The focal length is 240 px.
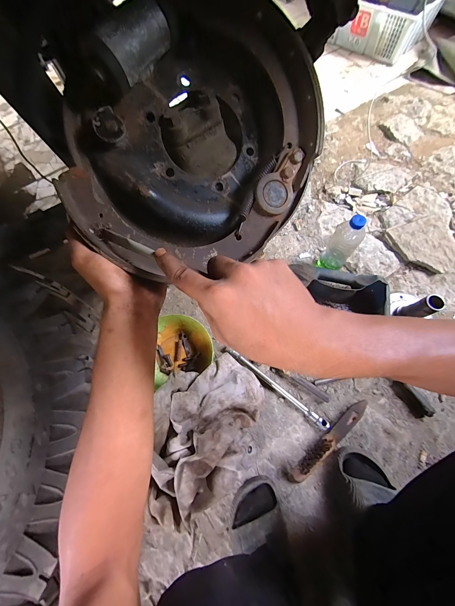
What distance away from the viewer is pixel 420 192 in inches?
32.87

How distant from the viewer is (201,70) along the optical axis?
0.869 ft

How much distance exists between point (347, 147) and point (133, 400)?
1.11 metres

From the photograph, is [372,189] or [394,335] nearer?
[394,335]

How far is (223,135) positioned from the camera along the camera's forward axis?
29.3cm

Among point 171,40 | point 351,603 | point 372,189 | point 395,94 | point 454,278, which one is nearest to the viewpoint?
point 171,40

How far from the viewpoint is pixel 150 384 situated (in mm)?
274

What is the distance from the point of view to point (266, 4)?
9.34 inches

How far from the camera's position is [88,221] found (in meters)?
0.25

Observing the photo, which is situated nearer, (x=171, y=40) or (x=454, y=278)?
(x=171, y=40)

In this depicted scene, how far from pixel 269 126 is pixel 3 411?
2.062ft

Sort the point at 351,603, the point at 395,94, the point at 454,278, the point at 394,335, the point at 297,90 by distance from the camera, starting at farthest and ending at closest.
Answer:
the point at 395,94 → the point at 454,278 → the point at 351,603 → the point at 297,90 → the point at 394,335

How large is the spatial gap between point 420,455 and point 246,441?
0.38m

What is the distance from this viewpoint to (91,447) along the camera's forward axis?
0.772 feet

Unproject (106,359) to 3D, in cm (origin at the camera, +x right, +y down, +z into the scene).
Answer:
(-12.2, 5.7, 24.6)

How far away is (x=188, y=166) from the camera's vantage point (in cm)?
28.8

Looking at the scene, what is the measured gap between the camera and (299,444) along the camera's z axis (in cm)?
57.1

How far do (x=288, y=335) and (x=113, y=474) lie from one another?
21.7 cm

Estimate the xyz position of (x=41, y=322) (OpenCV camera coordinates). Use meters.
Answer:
(-0.367, 0.039, 0.482)

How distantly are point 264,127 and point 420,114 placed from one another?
105.8 centimetres

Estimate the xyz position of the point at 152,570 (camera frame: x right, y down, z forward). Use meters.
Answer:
(-0.154, 0.551, 0.504)

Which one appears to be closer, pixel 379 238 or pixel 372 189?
pixel 379 238

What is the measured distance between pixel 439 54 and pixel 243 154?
53.46 inches
